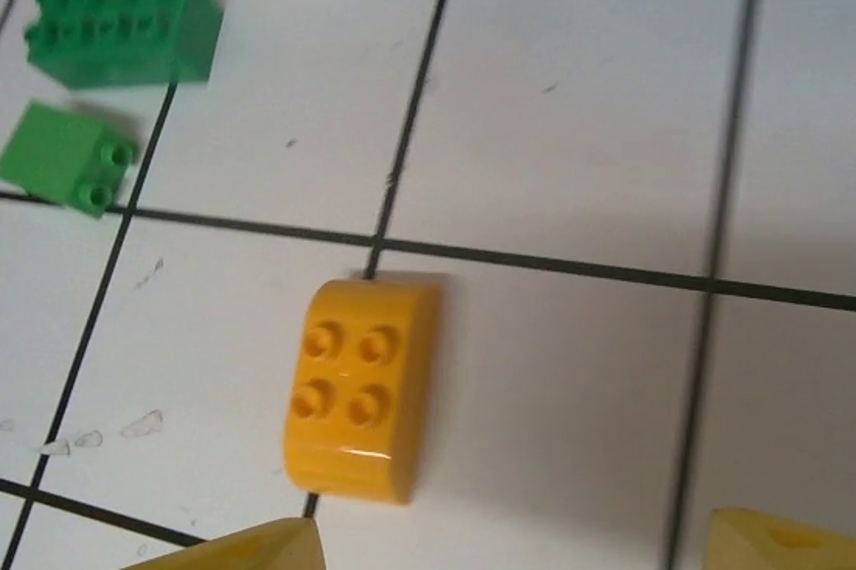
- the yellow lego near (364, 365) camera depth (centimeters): 16.1
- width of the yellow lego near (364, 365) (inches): 1.4
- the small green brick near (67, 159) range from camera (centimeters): 21.1
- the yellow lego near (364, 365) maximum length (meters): 0.058
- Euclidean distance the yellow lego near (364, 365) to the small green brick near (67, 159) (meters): 0.142
